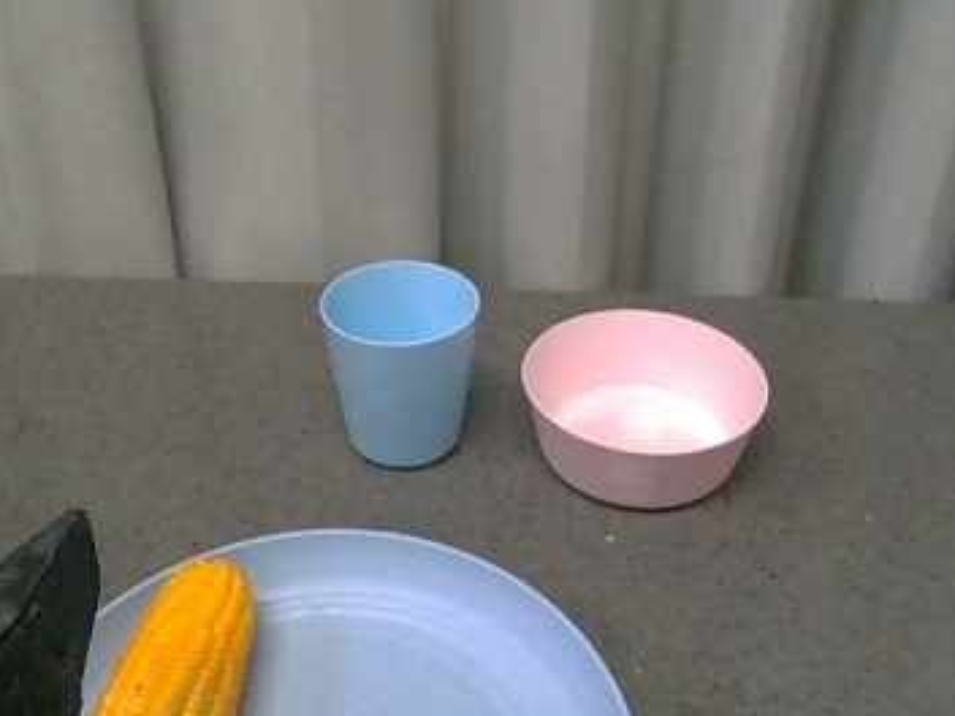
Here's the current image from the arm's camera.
[request] Taking the bowl seen at <644, 397> as the reference point, is the cup to the right or to the left in the picture?
[reply] left
[request] Is the cup narrow enough to fit between gripper fingers that open to 1 in? Return a boolean.
[reply] false
